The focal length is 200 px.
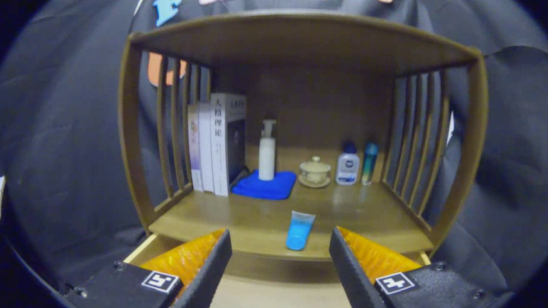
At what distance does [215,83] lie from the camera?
554 millimetres

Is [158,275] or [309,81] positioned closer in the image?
[158,275]

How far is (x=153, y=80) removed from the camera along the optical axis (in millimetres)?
887

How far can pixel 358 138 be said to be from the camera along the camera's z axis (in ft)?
1.752

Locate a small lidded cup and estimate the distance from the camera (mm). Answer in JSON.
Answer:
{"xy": [314, 171], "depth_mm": 504}

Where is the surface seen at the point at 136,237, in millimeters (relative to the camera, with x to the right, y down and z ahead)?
(-905, 624, 974)

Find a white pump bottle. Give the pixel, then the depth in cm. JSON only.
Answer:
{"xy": [267, 151], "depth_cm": 54.2}

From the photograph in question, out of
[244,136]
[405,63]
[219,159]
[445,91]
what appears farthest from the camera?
[244,136]

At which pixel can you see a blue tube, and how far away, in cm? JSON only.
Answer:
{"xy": [299, 231], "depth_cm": 30.5}

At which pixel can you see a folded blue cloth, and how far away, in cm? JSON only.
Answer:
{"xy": [265, 185], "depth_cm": 51.2}

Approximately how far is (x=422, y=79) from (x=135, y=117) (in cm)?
58.8

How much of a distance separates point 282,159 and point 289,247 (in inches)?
13.24

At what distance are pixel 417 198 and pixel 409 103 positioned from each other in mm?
257

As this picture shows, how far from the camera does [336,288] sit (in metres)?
0.290

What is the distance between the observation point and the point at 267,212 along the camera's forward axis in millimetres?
407

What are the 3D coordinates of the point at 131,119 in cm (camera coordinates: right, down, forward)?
(-23.7, -6.5, 26.9)

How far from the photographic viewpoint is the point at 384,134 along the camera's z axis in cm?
51.7

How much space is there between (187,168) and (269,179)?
8.67 inches

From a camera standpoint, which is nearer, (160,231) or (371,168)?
(160,231)

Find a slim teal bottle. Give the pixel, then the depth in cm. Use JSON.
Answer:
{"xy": [369, 163], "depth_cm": 52.5}

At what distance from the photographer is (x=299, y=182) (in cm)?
56.8

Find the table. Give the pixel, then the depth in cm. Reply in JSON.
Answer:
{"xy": [255, 222], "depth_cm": 36.8}

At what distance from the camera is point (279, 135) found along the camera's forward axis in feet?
1.873
